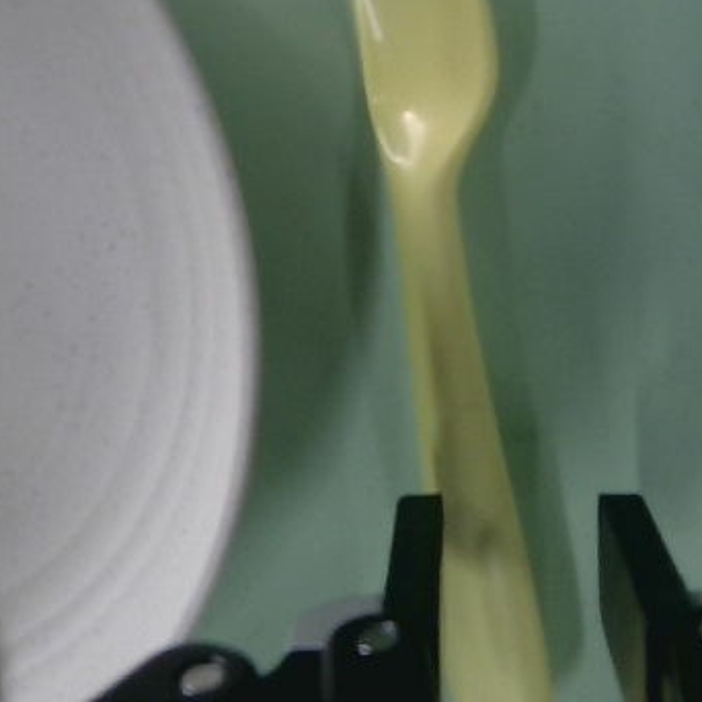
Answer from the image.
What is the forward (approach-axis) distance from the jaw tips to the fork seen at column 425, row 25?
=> 1.1 centimeters from the fingertips.
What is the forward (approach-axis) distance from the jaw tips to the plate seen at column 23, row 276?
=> 1.9 centimeters from the fingertips.
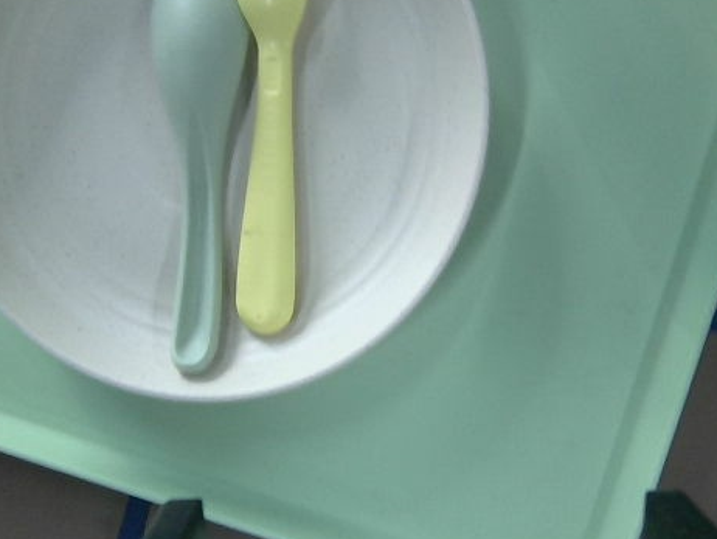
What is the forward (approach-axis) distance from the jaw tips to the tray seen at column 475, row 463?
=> 11.0 centimeters from the fingertips.
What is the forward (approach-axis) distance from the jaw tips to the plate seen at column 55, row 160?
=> 11.4 centimeters from the fingertips.
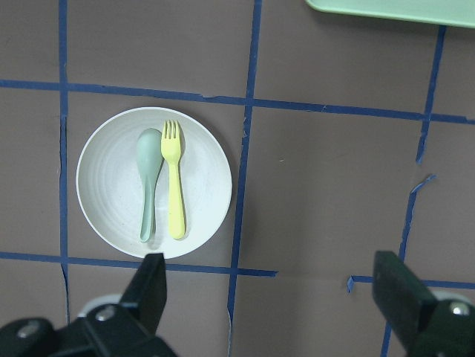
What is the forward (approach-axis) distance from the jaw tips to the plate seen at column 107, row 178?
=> 29.3 centimeters from the fingertips.
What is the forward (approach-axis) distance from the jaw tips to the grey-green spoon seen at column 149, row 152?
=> 28.6 centimeters from the fingertips.
